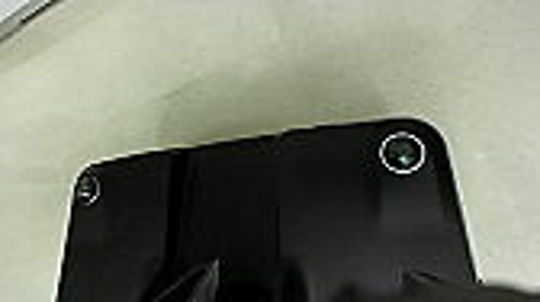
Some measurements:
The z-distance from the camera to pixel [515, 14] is 24.4 inches.
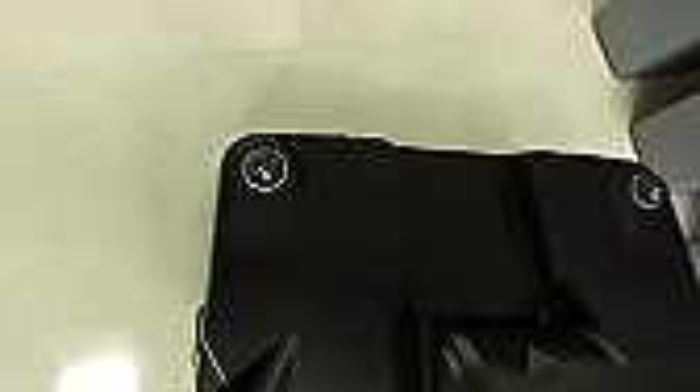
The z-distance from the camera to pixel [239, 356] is 15.7 inches.
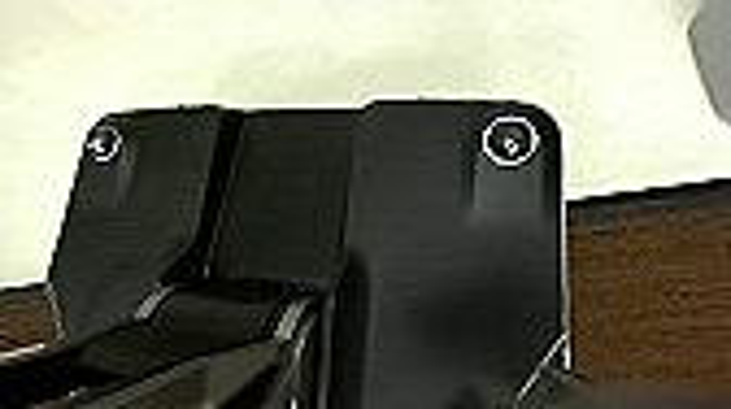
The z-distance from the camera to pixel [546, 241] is 15.6 inches.
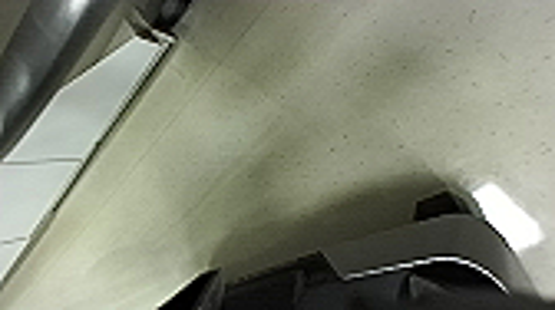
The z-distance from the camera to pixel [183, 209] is 33.3 inches.
